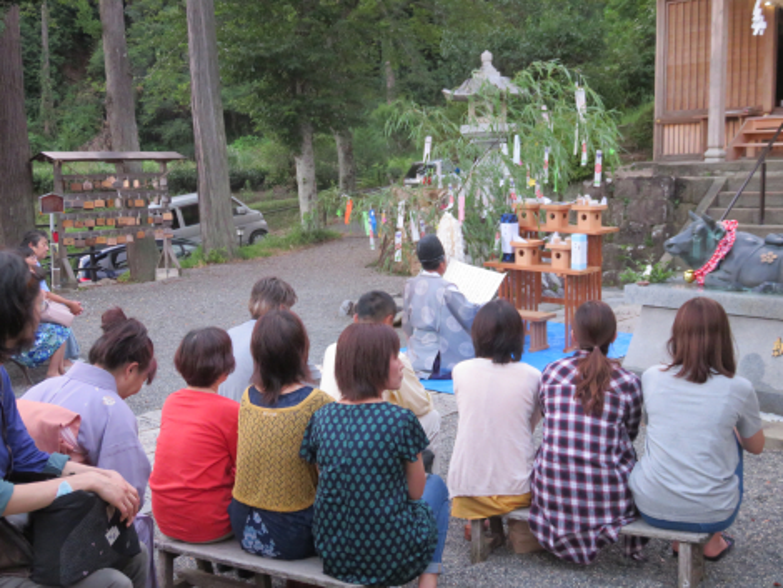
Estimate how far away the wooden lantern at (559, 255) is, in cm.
676.6
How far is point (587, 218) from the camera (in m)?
6.79
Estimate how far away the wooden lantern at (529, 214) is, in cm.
723.4
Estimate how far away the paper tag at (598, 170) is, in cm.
711.5
